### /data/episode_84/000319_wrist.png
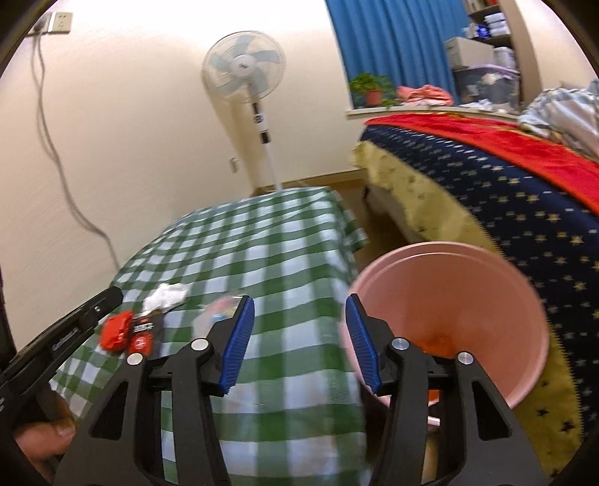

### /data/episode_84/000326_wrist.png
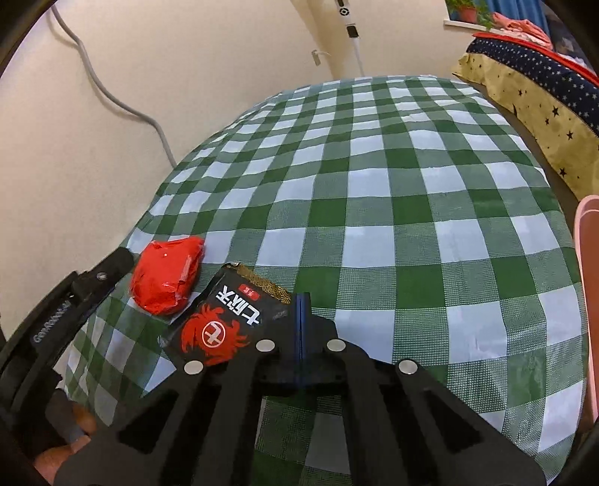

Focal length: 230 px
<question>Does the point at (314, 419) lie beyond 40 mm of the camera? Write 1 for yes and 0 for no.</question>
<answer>1</answer>
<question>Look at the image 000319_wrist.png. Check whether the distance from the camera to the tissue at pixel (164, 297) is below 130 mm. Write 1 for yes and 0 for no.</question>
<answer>0</answer>
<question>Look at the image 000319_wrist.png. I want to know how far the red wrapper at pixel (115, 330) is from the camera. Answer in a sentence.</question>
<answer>The camera is 221 mm from the red wrapper at pixel (115, 330).</answer>
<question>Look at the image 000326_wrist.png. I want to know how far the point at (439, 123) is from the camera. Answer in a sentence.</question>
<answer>That's 188 mm.</answer>
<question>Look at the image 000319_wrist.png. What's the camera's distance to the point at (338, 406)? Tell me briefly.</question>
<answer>About 141 mm.</answer>
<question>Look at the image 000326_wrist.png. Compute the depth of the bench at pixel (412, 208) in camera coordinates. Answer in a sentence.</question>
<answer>I'd say 140 mm.</answer>
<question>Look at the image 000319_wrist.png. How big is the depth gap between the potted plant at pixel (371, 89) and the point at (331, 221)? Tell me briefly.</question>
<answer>999 mm more distance.</answer>
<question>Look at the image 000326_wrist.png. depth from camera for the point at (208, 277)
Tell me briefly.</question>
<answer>Approximately 162 mm.</answer>
